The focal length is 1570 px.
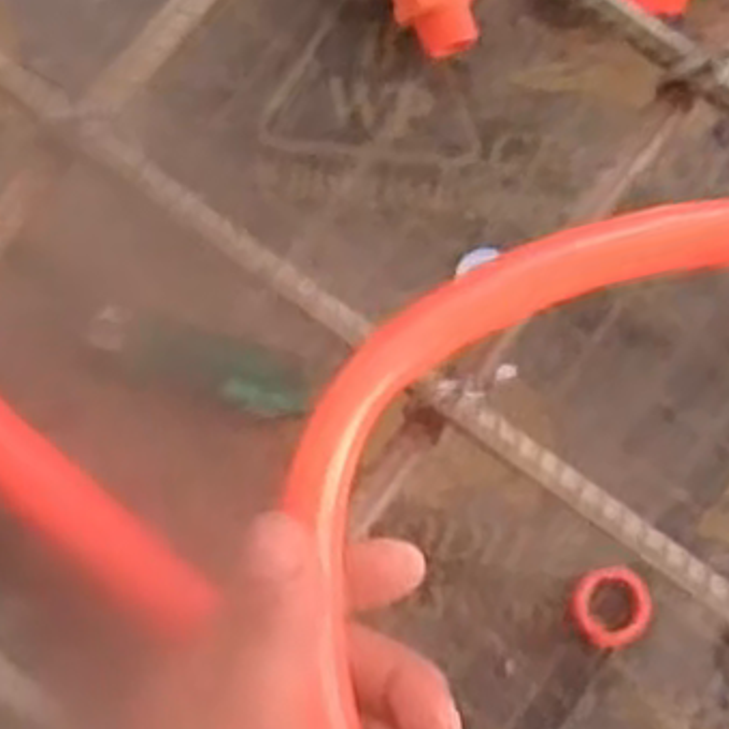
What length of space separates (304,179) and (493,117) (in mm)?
74

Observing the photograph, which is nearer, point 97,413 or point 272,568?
point 272,568

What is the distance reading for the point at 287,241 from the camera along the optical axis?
1.884ft

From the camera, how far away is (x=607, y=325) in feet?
1.88

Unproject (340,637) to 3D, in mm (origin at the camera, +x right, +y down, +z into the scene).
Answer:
(-7, 78, 463)

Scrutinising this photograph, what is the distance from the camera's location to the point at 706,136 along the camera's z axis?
0.58 meters

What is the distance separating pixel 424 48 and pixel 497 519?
172 mm

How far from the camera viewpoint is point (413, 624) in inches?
22.16

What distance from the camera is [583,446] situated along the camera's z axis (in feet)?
1.87

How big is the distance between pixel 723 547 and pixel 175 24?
0.872ft

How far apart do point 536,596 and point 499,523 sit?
0.03 m

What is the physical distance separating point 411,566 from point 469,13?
0.678 feet

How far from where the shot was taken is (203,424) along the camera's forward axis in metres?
0.57

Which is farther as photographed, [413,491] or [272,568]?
[413,491]

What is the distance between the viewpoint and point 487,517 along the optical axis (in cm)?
57.0

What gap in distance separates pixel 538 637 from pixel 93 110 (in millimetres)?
238

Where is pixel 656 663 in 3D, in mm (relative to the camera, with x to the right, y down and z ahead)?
(103, 104, 576)

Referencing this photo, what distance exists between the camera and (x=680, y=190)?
57.8 centimetres

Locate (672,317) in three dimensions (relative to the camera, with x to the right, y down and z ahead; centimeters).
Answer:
(11.2, -1.8, 58.0)

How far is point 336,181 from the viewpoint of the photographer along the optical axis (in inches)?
22.75
